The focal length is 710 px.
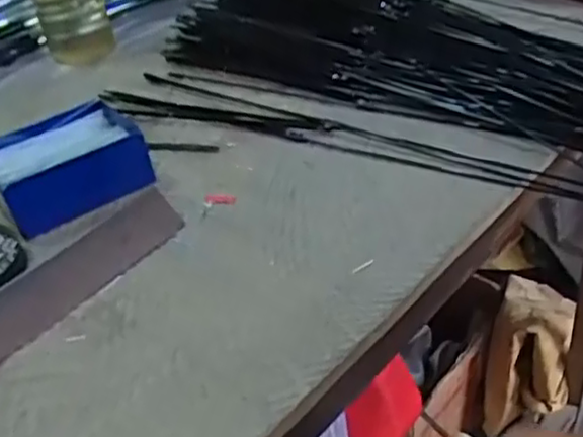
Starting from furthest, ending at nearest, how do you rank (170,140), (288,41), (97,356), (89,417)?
(288,41), (170,140), (97,356), (89,417)

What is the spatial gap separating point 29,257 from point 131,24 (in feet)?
1.50

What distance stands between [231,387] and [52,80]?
549 mm

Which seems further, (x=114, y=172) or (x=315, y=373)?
(x=114, y=172)

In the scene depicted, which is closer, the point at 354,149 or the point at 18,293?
the point at 18,293

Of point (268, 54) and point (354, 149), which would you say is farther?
point (268, 54)

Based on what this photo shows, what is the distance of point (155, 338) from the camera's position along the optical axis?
43.9cm

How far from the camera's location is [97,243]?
0.49 m

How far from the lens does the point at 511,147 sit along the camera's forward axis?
55.6 cm

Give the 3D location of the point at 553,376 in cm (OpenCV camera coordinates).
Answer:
(41.2, 24.9, 107.0)

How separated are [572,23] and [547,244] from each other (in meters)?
0.92

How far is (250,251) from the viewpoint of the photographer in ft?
1.64

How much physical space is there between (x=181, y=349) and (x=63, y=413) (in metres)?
0.07

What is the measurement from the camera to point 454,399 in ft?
3.69

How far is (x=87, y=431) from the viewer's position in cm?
38.6

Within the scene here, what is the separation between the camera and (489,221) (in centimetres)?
48.4

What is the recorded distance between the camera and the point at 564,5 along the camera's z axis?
766 millimetres

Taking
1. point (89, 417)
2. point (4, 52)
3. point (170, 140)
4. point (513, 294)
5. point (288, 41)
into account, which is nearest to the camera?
point (89, 417)

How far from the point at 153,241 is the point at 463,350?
2.485 ft

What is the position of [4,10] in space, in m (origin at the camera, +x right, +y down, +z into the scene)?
(-0.320, -0.232, 0.846)

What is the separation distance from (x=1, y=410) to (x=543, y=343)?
0.85 metres

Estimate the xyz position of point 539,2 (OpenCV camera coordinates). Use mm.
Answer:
(277, -241, 781)

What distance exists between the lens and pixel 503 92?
590 millimetres
